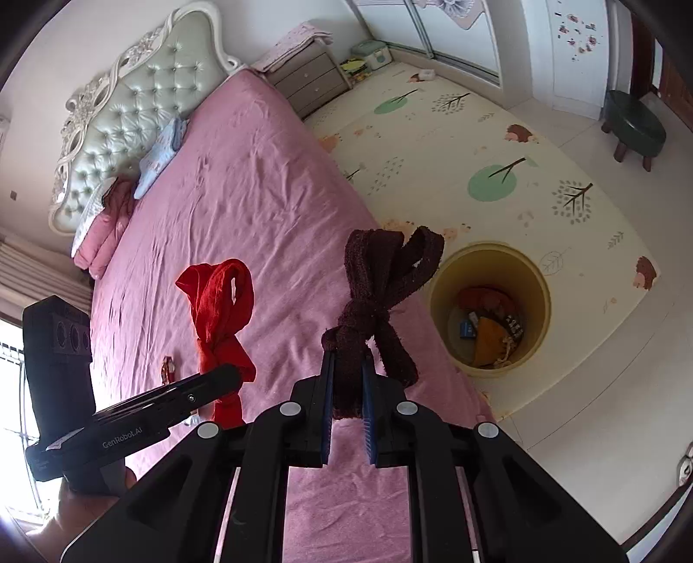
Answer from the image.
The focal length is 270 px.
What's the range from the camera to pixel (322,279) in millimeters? Approximately 379 millimeters
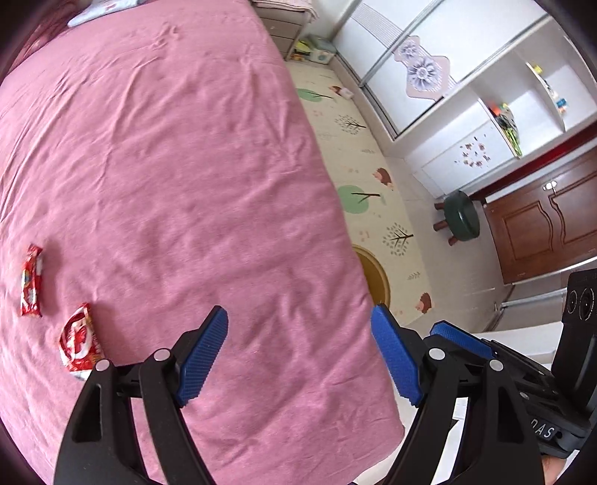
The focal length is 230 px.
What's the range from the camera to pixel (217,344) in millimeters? Approximately 102 millimeters
